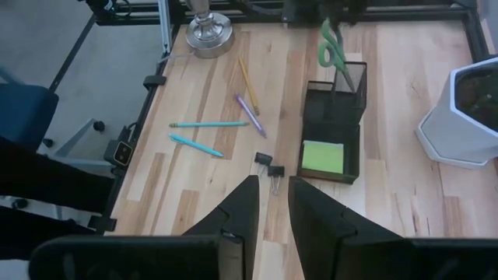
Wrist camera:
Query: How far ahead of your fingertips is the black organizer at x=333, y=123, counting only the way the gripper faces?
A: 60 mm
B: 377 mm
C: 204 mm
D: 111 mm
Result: B
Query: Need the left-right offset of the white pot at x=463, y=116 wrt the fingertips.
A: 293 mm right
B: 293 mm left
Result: A
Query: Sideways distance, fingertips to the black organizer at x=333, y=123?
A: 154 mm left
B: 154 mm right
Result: B
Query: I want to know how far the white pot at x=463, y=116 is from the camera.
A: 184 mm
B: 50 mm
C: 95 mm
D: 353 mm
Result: D
